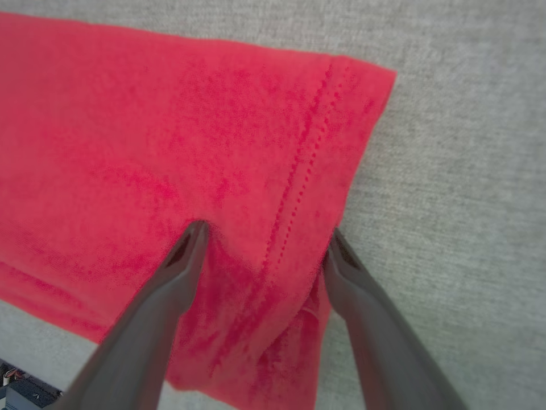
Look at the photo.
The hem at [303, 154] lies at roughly 8.9 centimetres from the camera.
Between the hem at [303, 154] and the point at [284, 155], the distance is 0.6 centimetres.
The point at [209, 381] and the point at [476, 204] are 11.5 centimetres apart.
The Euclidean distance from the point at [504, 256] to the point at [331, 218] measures 5.3 centimetres.
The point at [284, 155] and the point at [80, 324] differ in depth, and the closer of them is the point at [284, 155].
